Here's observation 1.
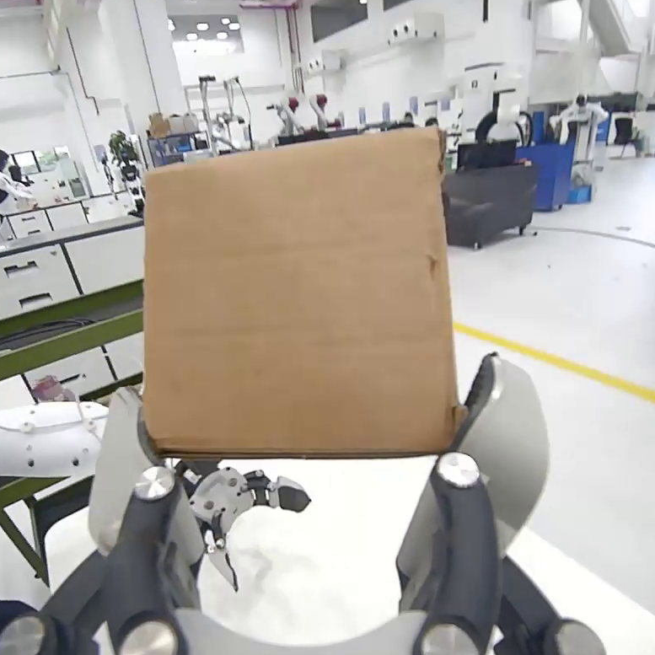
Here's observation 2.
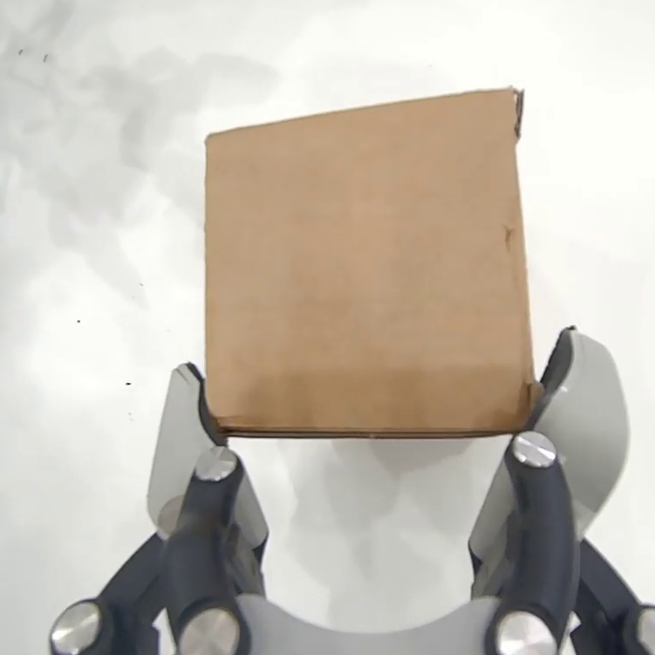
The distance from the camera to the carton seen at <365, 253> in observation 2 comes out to 3.9 in.
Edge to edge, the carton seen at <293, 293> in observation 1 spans 3.1 in.
